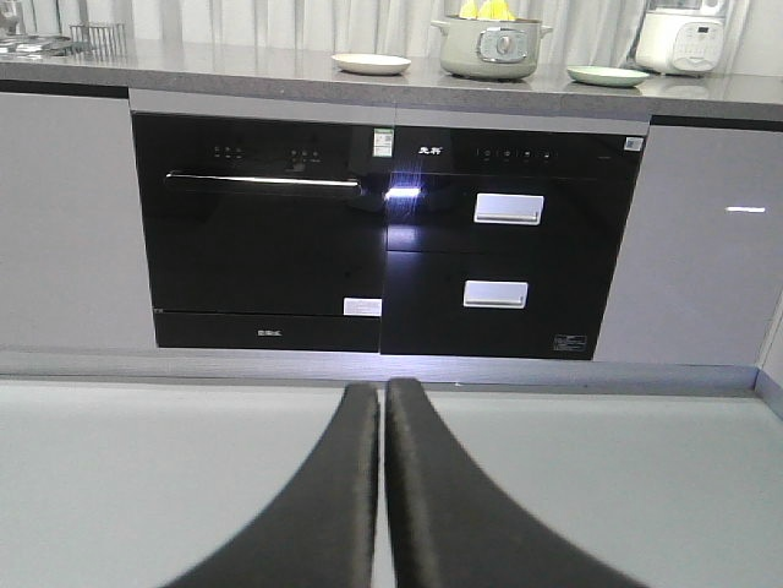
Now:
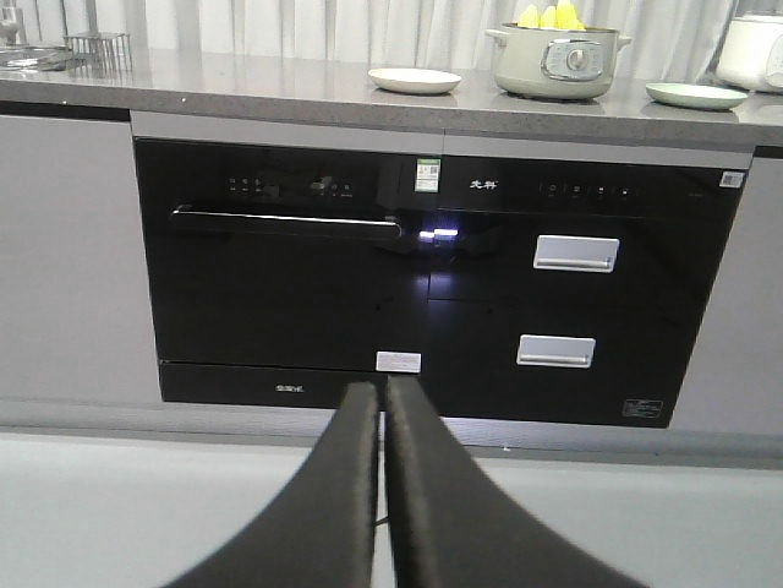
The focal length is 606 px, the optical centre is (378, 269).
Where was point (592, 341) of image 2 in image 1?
[525, 284]
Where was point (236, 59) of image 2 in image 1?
[215, 47]
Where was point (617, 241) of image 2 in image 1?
[542, 198]
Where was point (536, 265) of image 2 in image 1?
[476, 219]
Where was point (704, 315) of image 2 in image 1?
[617, 260]
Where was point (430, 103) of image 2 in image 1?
[383, 81]
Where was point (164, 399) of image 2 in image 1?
[159, 345]
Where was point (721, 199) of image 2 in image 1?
[625, 160]
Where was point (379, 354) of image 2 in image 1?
[346, 300]
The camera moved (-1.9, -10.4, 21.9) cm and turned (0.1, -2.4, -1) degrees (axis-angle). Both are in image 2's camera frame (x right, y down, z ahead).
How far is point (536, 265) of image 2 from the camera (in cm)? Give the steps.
Same point in image 1: (476, 219)
Lens distortion: small
With the camera's turn undone = (476, 219) rotated by (-0.1, 2.4, 1) degrees = (503, 222)
Disparity in y = 222 − 265 = -43 px
Pixels from centre = 222 − 269 = -47 px
Depth = (focal length × move down − pixels from centre × move ahead) ÷ disparity = (606 × (-10.4) − (-47) × 21.9) ÷ (-43) = (-6302.4 − (-1029.3)) ÷ (-43) = -5273.1 ÷ (-43) = 122.6 cm
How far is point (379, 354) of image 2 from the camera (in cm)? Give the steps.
Same point in image 1: (346, 300)
Lens distortion: small
With the camera's turn undone = (346, 300) rotated by (-0.1, 2.4, 1) degrees = (371, 301)
Disparity in y = 301 − 354 = -53 px
Pixels from centre = 301 − 269 = 32 px
Depth = (focal length × move down − pixels from centre × move ahead) ÷ disparity = (606 × (-10.4) − 32 × 21.9) ÷ (-53) = (-6302.4 − 700.8) ÷ (-53) = -7003.2 ÷ (-53) = 132.1 cm
